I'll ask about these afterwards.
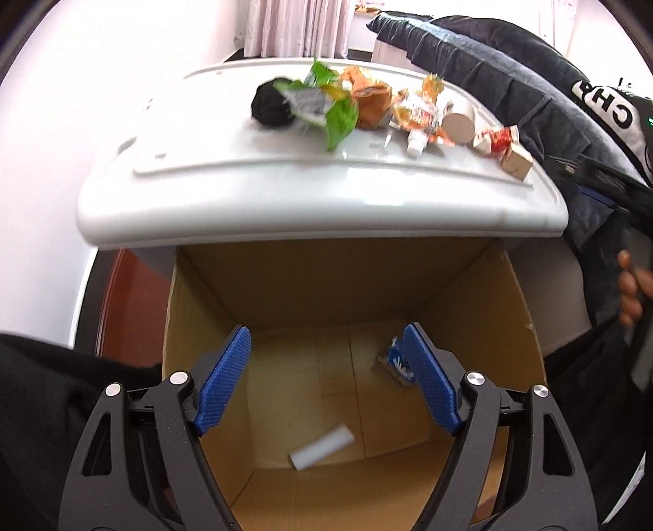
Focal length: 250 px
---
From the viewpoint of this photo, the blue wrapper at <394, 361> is 16.4 in away.
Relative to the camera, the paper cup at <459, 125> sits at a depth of 9.9 in.
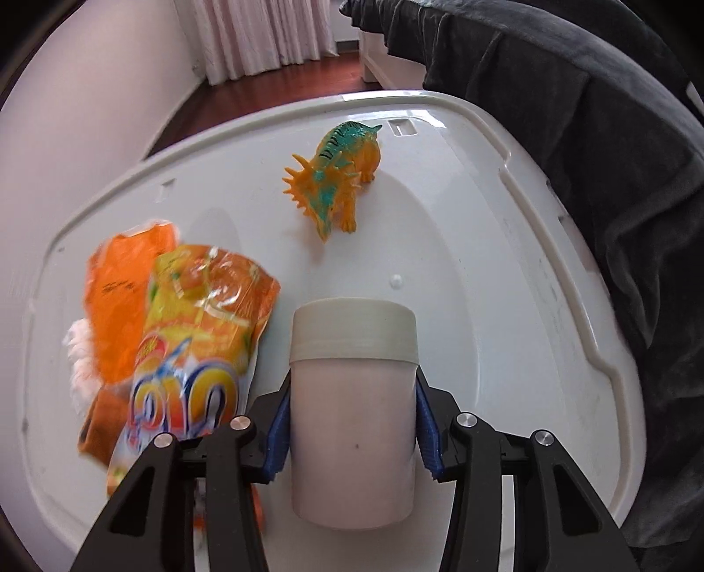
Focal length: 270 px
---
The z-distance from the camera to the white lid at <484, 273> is 5.5 in.
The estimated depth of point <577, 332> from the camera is 4.9 in.
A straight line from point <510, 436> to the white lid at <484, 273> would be 3.8 in long.
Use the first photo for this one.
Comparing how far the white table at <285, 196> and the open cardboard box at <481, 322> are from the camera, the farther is the open cardboard box.
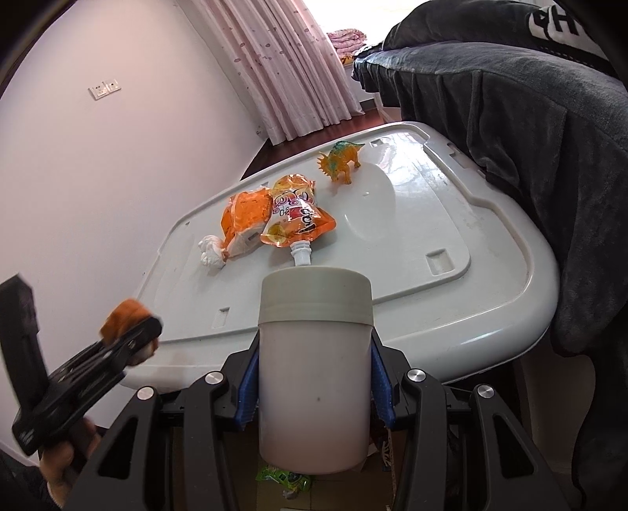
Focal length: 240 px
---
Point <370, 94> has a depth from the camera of 61.5 in.
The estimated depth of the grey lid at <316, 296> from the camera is 3.4 in.
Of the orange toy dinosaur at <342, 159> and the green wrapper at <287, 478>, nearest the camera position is the orange toy dinosaur.
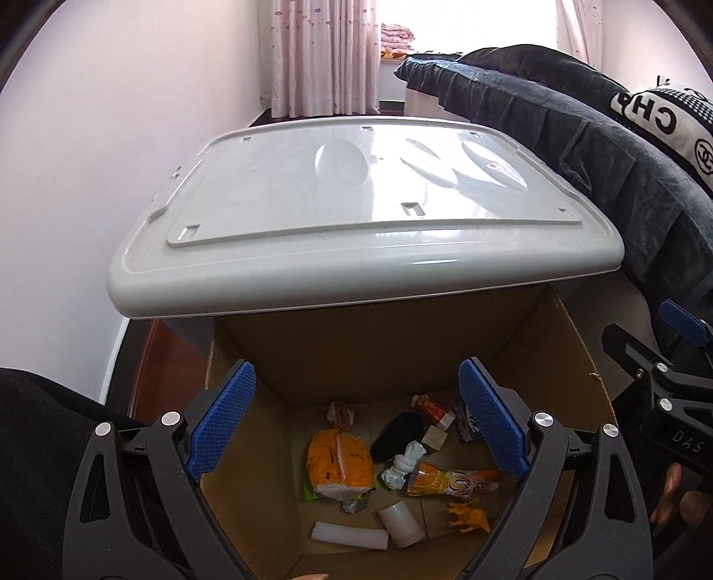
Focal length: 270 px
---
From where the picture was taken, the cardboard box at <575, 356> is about 8.5 in away.
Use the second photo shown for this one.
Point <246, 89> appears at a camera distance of 41.0 in.
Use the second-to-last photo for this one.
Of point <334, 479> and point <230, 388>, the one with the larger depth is point <334, 479>.
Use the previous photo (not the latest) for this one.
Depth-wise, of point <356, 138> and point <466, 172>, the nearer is point <466, 172>.
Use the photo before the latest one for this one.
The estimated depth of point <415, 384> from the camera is 2.7 in.
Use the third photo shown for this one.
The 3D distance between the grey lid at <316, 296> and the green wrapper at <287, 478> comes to 18.6 in.
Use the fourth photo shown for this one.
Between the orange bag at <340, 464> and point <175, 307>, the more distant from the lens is the orange bag at <340, 464>.
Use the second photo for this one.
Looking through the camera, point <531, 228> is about 6.0 in away.
